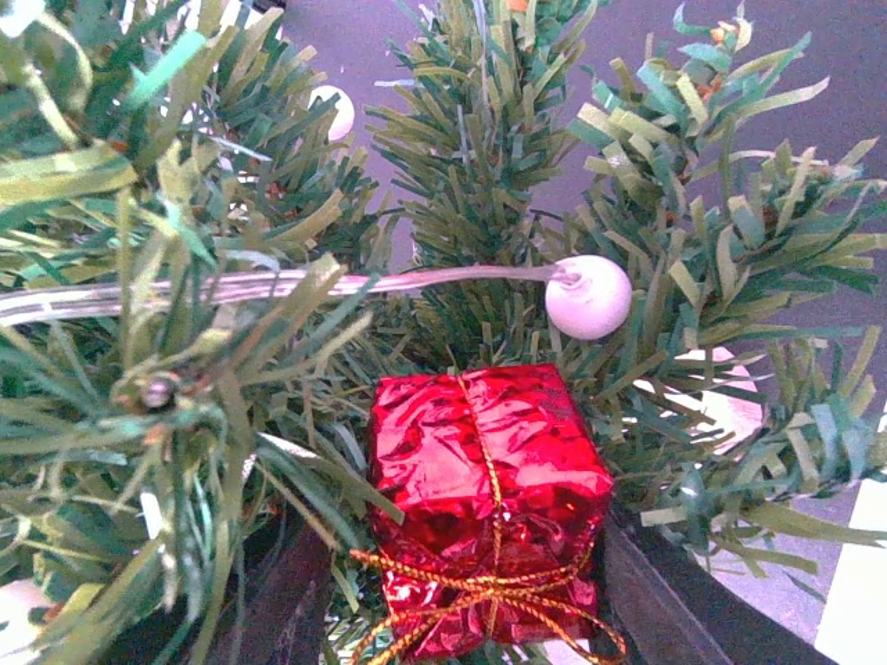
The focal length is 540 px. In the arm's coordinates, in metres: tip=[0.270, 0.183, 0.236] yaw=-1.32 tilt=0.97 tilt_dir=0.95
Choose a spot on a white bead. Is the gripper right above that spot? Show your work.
White bead: pixel (588, 298)
Spot straight below the gripper: (453, 522)
Error right in the picture: about 0.024 m
Error up in the picture: about 0.038 m
Picture right, in the arm's axes = (cos(yaw), sin(yaw)) = (cos(-1.32), sin(-1.32)) = (0.248, -0.969)
Picture up, in the arm's axes = (-sin(yaw), cos(yaw)) = (0.969, 0.248)
Move = error right * picture right + error up * picture up = 0.024 * (0.248, -0.969) + 0.038 * (0.969, 0.248) = (0.043, -0.014) m
Goal = tip + move = (0.270, 0.183) + (0.043, -0.014) = (0.313, 0.169) m
Distance to move = sqrt(0.043^2 + (-0.014)^2) = 0.045 m
Lined up (within 0.02 m)? 0.045 >= 0.02, so no
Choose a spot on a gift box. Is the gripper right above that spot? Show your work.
Gift box: pixel (485, 485)
Spot straight below the gripper: (453, 522)
Error right in the picture: about 0.016 m
Error up in the picture: about 0.007 m
Picture right, in the arm's axes = (cos(yaw), sin(yaw)) = (cos(-1.32), sin(-1.32)) = (0.248, -0.969)
Picture up, in the arm's axes = (-sin(yaw), cos(yaw)) = (0.969, 0.248)
Move = error right * picture right + error up * picture up = 0.016 * (0.248, -0.969) + 0.007 * (0.969, 0.248) = (0.011, -0.014) m
Goal = tip + move = (0.270, 0.183) + (0.011, -0.014) = (0.281, 0.169) m
Distance to move = sqrt(0.011^2 + (-0.014)^2) = 0.018 m
Lined up (within 0.02 m)? 0.018 < 0.02, so yes
